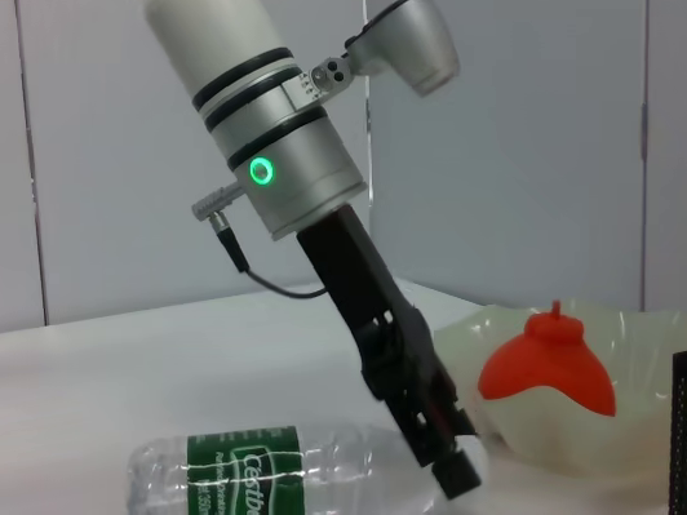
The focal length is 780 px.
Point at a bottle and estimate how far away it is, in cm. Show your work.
Position in the image: (320, 469)
Opposite edges: (129, 469), (422, 469)
Span in pixels = 422 - 129 = 293 px
Physical span ~ 14.5 cm
Depth = focal length * physical span / span in pixels = 780 * 14.5 / 293 = 38.6 cm
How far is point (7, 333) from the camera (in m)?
0.812
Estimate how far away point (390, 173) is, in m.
0.972
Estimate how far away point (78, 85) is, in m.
0.836
